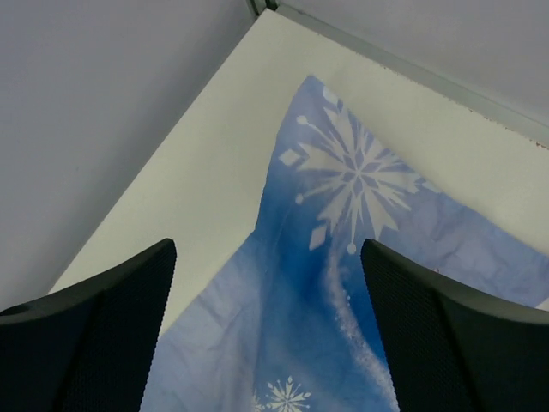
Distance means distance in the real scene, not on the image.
<question>What's the as-the-crow-flies distance from pixel column 322, row 27 to pixel column 329, row 198?</question>
<answer>234 mm.</answer>
<question>Is pixel column 329, row 198 in front of pixel column 146, row 185, as seen from the camera?</question>
<answer>Yep.</answer>
<question>Guess how far pixel column 492, row 110 is from the lens.</question>
<answer>364 mm.</answer>
<question>Depth of pixel column 352, row 123 from the viewer?</question>
<answer>393 mm.</answer>
